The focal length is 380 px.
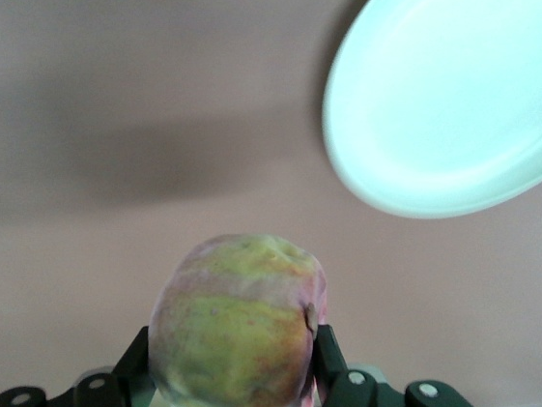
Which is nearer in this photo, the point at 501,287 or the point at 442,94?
the point at 442,94

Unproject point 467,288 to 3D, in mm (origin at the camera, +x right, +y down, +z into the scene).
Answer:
(235, 102, 452)

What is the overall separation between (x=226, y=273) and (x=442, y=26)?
9.30 inches

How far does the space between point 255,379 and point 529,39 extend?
29.8 centimetres

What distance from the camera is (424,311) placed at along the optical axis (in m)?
0.478

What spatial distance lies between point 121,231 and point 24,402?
10.64 inches

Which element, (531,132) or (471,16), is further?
(531,132)

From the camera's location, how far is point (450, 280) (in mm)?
441

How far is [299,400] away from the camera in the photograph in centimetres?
11.8

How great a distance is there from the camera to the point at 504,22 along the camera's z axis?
10.20 inches

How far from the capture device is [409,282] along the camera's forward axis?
437 millimetres

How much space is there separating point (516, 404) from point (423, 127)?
660 mm

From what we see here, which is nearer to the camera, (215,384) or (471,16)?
(215,384)

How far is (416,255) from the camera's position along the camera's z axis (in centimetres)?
40.8

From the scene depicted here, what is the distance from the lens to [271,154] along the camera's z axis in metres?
0.315

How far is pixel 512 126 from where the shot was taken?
30.9 cm

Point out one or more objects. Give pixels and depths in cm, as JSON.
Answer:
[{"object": "fruit", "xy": [241, 342], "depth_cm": 10.9}, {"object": "green plate", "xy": [452, 98], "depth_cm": 29.0}]

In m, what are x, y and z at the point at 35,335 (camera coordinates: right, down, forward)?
(-0.293, 0.165, 0.452)
